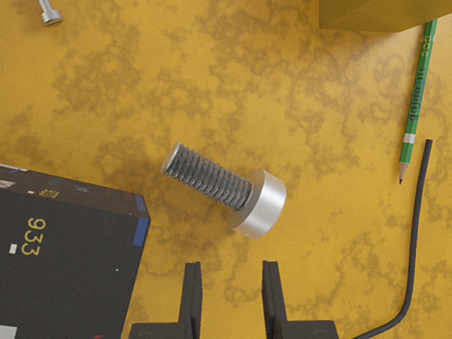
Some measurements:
What distance is the pencil @ (417, 97) from the robot's fingertips? Answer in mm.
=> 203
What move in the plane normal to the approach direction makes the tool tip face the surface at (318, 38) head-on? Answer in mm.
=> right 57, up 40
Please state the horizontal and vertical adjustment that aligns the gripper's axis with the surface at (405, 317). Answer in mm.
=> right 129, down 143
How far should I advance the hand so its fingertips are level with the bolt @ (230, 190)? Answer in mm.
=> 85
which way to nudge the arm for the surface at (255, 117), left or right
=> right
What's the camera depth reading for the surface at (318, 38)? Answer in mm.
=> 237
